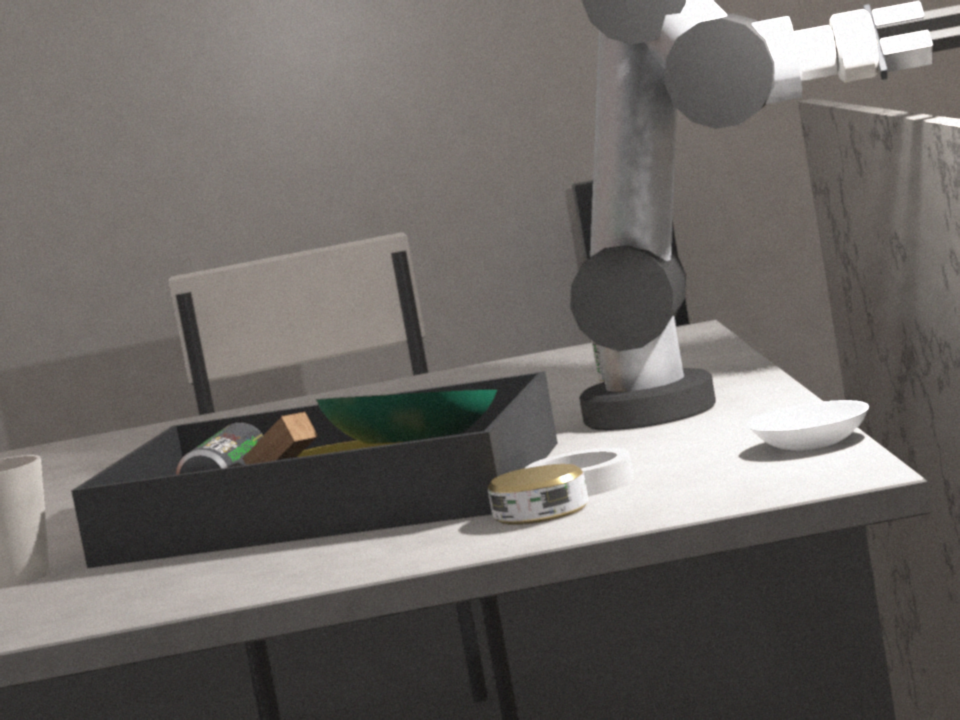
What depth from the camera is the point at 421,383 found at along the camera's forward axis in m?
3.042

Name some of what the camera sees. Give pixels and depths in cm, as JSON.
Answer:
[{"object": "can", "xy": [538, 494], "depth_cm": 211.1}]

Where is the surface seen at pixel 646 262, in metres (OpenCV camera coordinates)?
(0.167, -0.098, 2.453)

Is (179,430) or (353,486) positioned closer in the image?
(353,486)

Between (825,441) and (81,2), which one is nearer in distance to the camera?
(825,441)

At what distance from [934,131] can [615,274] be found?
34.5 centimetres

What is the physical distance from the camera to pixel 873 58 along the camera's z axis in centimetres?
238.2

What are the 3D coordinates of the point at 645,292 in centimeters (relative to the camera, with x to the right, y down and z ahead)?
(16.6, -6.8, 245.8)

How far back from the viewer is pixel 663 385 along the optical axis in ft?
8.184

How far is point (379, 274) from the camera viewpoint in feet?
14.007

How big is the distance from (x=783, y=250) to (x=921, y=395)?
2.904 m

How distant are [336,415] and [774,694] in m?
1.971

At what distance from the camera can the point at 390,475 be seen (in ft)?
7.215

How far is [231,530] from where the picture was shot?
223.8 centimetres

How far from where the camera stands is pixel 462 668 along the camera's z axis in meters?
4.617

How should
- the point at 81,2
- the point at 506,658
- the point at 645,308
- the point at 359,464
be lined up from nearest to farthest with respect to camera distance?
the point at 359,464
the point at 645,308
the point at 506,658
the point at 81,2

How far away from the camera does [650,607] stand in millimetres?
4814

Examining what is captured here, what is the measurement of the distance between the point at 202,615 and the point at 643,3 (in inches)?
31.23
